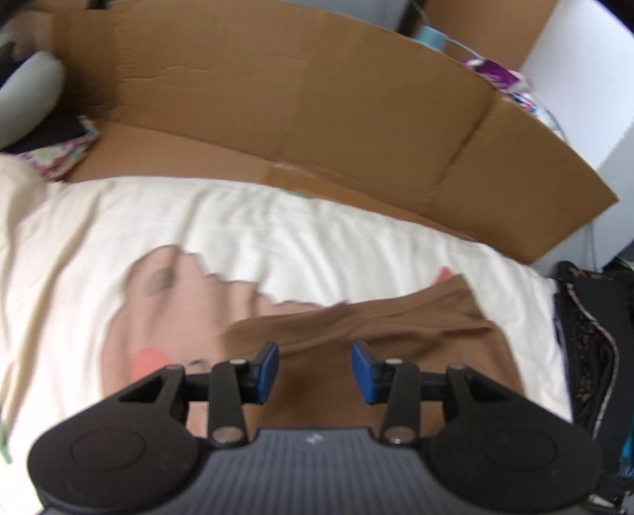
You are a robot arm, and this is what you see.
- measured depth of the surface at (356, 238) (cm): 30
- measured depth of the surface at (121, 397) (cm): 6
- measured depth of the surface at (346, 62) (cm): 24
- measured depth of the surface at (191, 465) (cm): 4
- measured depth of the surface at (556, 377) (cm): 26
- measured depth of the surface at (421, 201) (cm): 35
